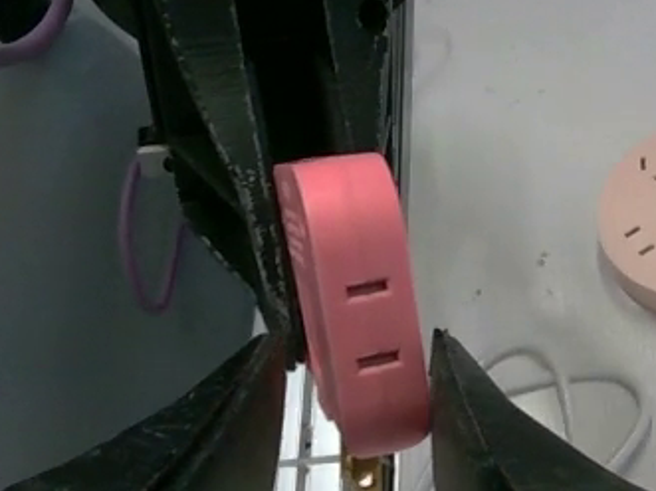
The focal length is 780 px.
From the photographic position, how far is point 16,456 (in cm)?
55.7

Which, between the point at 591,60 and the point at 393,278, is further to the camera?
the point at 591,60

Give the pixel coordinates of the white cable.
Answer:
[567,410]

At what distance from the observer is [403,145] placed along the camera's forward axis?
0.52 metres

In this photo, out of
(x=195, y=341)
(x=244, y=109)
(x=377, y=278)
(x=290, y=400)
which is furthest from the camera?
(x=195, y=341)

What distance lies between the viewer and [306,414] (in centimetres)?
45.6

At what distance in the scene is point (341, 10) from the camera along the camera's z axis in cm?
18.9

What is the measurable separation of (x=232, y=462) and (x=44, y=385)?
1.690 ft

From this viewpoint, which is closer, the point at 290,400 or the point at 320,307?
the point at 320,307

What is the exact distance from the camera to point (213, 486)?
93 mm

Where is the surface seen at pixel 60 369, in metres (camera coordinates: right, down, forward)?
(-0.193, 0.090, 0.576)

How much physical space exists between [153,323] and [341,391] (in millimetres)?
434

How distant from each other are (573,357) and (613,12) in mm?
233

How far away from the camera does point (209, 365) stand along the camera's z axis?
0.51 meters

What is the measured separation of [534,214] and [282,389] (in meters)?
0.33

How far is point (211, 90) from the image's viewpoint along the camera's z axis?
0.18 m

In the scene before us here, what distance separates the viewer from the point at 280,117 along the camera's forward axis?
0.20 metres

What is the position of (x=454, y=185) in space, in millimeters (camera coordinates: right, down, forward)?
(80, -38, 484)
